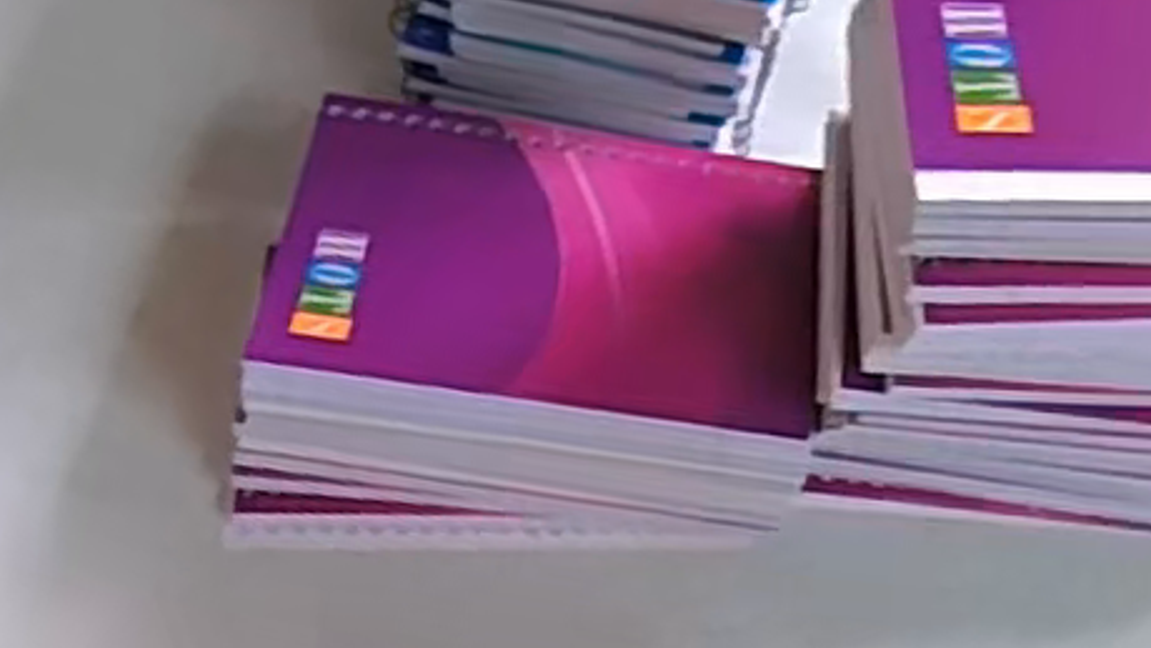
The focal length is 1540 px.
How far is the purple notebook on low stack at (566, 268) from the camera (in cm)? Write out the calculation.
Edge pixels: (276, 242), (816, 308)
Real size ≈ 13.0 cm
Apparent size = √((816 - 276)² + (308 - 242)²) = 544 px
Distance from the camera = focal length × real size / apparent size = 1540 × 13.0 / 544 = 36.8 cm
